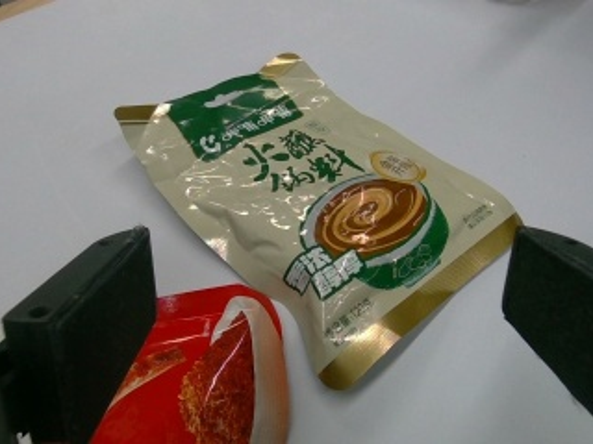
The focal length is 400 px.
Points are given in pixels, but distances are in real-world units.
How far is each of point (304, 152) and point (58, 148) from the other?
14.7 centimetres

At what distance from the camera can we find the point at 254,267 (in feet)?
0.57

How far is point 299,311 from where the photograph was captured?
162 mm

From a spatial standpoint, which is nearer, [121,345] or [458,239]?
[121,345]

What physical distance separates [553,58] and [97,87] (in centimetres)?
31.4

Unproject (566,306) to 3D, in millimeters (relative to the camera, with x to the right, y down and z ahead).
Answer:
(51, 16, 78)

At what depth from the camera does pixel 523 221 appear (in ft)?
0.64

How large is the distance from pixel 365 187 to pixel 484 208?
0.189ft

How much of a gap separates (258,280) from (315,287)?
29 millimetres

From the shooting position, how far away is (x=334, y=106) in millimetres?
250

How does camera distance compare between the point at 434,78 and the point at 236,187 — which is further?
the point at 434,78

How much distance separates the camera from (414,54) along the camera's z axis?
286 mm

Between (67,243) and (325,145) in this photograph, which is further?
(325,145)

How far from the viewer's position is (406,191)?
19.0 centimetres

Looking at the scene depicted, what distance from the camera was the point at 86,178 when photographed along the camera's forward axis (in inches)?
8.59

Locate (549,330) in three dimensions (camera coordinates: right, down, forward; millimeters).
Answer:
(51, 22, 82)

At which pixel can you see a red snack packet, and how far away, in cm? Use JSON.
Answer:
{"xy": [212, 380], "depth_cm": 13.4}

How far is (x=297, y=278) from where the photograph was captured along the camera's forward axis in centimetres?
16.2
